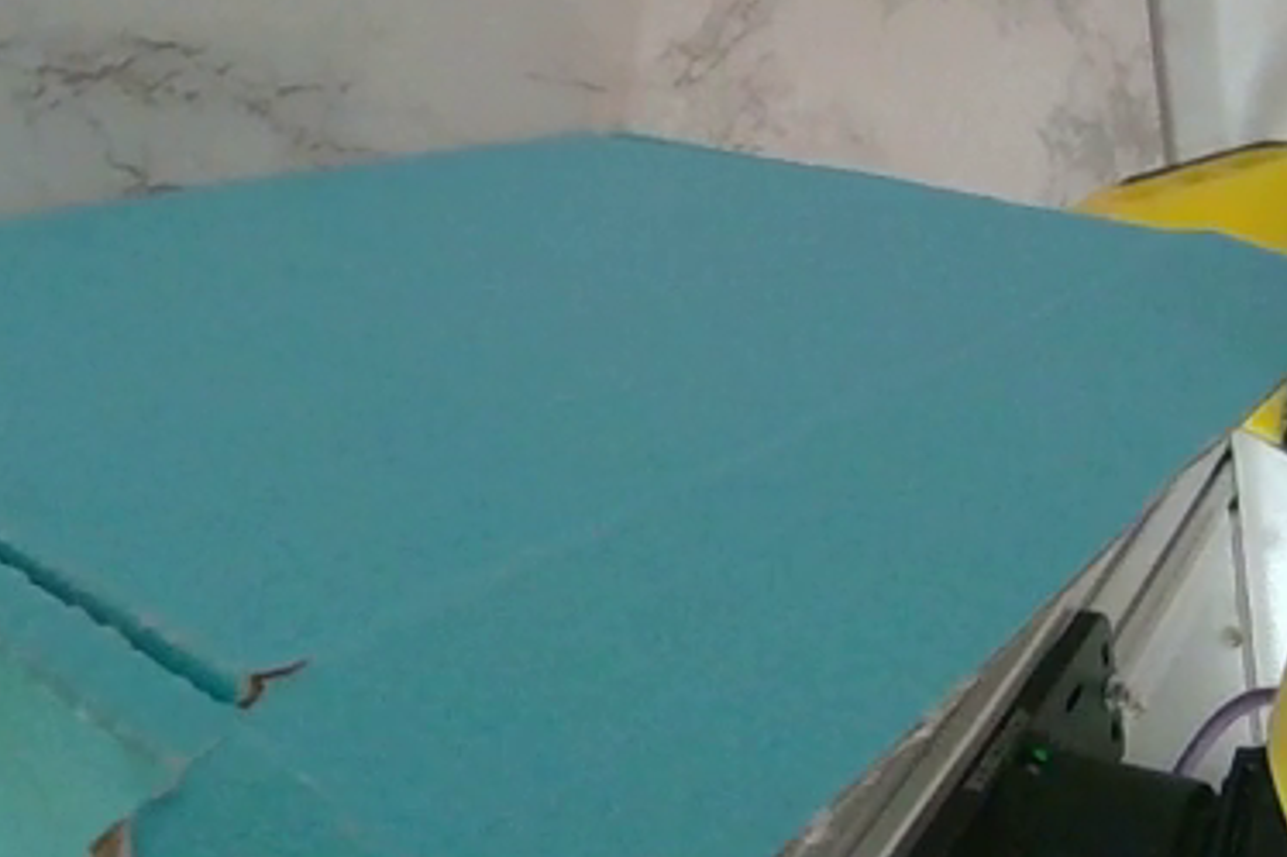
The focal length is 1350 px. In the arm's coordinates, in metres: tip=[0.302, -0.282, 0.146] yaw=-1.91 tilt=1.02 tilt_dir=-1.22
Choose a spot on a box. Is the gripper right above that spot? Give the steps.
Box: at (528, 473)
Going straight down, the gripper lands at: (601, 675)
Gap right in the picture ~ 0.011 m (measured parallel to the ground, though from here the point appears left of the landing spot)
Gap up in the picture ~ 0.013 m
Picture right, in the arm's axes = (cos(yaw), sin(yaw)) = (cos(-1.91), sin(-1.91)) = (-0.333, -0.943)
Picture up, in the arm's axes = (-sin(yaw), cos(yaw)) = (0.943, -0.333)
Move = gap right * picture right + gap up * picture up = 0.011 * (-0.333, -0.943) + 0.013 * (0.943, -0.333) = (0.009, -0.015) m
Goal = tip + move = (0.302, -0.282) + (0.009, -0.015) = (0.311, -0.297) m
Distance to move = sqrt(0.009**2 + (-0.015)**2) = 0.017 m
Lined up (within 0.02 m)? 0.017 < 0.02, so yes
